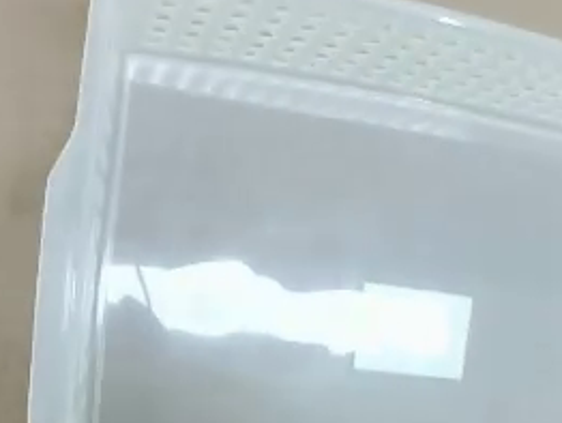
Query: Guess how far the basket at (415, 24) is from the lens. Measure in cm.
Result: 25.3
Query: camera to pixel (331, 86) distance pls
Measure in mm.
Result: 314
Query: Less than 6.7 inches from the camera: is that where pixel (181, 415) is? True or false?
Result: False.
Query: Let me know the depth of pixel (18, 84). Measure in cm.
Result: 28.3
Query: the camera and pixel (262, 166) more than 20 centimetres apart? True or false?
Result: True.
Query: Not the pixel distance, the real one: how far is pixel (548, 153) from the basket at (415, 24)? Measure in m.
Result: 0.119
